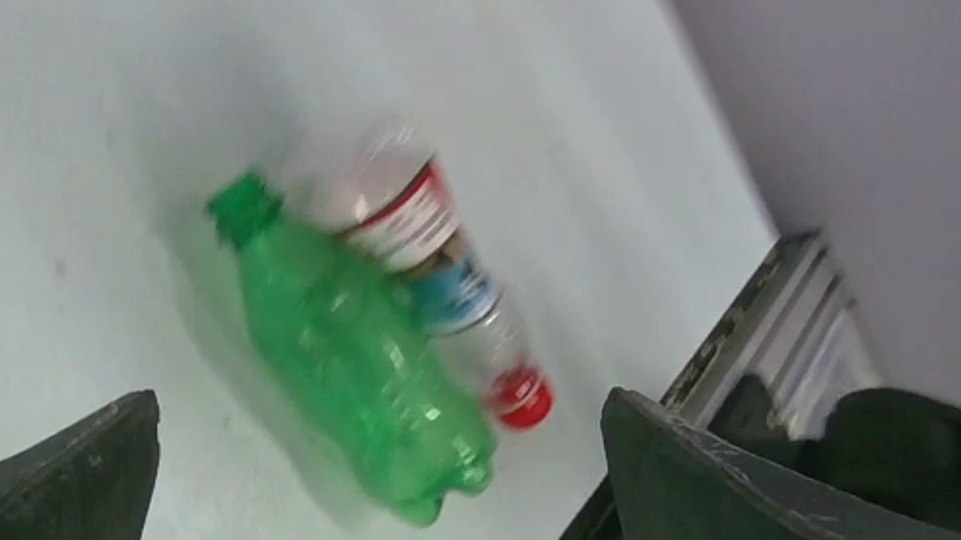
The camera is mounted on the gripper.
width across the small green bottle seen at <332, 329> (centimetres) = 6.0
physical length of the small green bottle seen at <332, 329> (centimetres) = 15.2
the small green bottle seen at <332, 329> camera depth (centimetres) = 29.9
